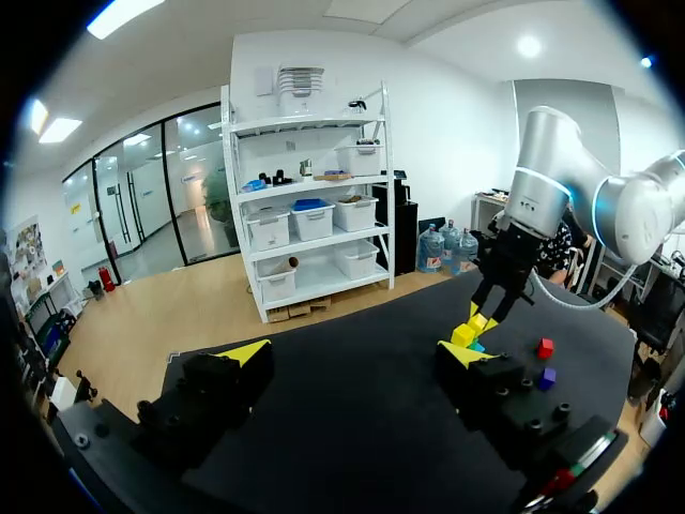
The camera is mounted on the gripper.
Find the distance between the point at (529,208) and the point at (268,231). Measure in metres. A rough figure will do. 1.42
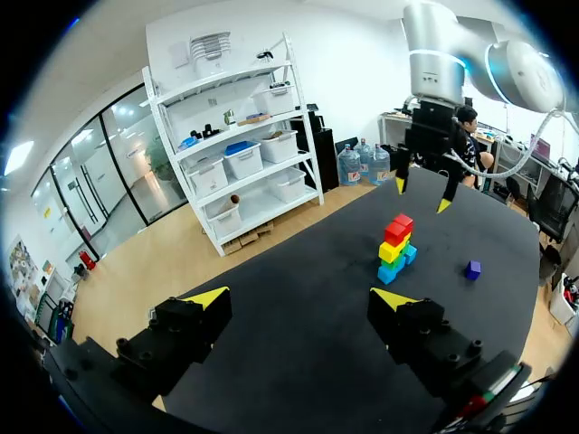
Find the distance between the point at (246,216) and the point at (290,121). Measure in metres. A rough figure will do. 1.09
